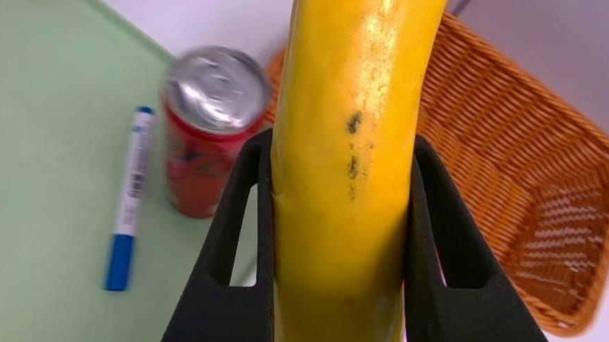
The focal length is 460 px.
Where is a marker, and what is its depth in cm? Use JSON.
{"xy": [143, 119], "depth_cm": 36.3}
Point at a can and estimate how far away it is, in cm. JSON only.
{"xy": [214, 101], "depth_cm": 23.4}
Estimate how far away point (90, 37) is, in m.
0.397
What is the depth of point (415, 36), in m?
0.083
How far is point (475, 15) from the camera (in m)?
0.393
